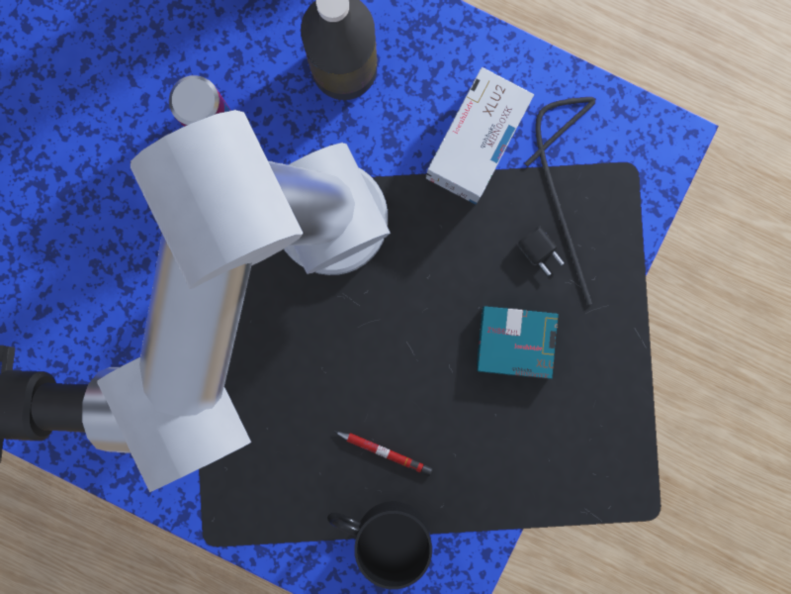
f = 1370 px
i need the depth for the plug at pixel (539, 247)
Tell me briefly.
5.1 ft from the camera.
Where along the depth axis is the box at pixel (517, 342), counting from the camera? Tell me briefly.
It's about 5.0 ft away.
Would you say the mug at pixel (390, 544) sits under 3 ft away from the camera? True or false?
false
